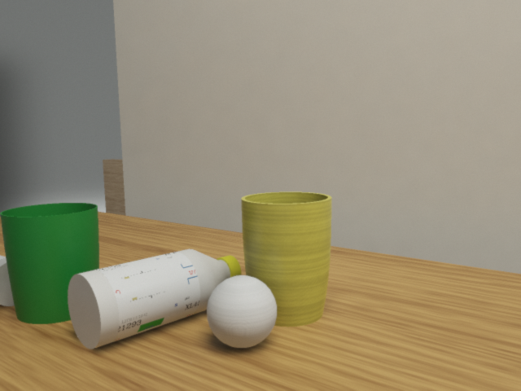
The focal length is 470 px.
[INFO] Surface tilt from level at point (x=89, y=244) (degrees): 88
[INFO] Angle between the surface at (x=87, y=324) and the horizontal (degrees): 90
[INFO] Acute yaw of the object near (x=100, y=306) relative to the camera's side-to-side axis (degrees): 44
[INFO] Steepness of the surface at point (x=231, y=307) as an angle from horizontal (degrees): 64
